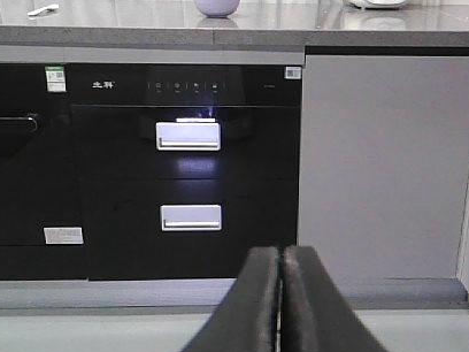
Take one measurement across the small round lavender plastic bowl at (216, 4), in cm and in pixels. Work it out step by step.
True size: about 11.2 cm
Opposite edges: (195, 4), (238, 4)
Size in pixels = 238 - 195 = 43 px
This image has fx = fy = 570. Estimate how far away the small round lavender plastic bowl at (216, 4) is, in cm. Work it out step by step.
Depth = focal length * true size / size in pixels = 570 * 11.2 / 43 = 148.5 cm
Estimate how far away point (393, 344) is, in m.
1.51
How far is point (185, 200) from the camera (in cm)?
155.2
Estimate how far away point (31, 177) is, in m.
1.49
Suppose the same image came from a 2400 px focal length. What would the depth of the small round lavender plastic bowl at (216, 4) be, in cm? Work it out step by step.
Depth = focal length * true size / size in pixels = 2400 * 11.2 / 43 = 625.1 cm
